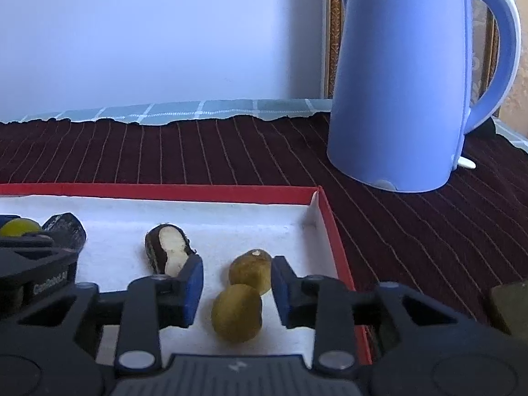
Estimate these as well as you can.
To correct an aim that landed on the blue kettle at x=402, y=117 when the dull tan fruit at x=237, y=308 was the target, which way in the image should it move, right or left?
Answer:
Left.
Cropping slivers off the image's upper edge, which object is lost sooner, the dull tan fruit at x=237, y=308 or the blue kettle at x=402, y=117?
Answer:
The blue kettle.
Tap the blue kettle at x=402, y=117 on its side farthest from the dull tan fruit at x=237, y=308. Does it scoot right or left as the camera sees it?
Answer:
Left.
